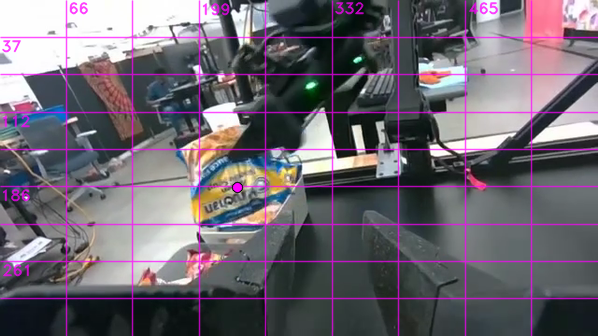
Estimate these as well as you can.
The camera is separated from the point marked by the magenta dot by 460 mm.
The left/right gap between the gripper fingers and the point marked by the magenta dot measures 108 mm left.
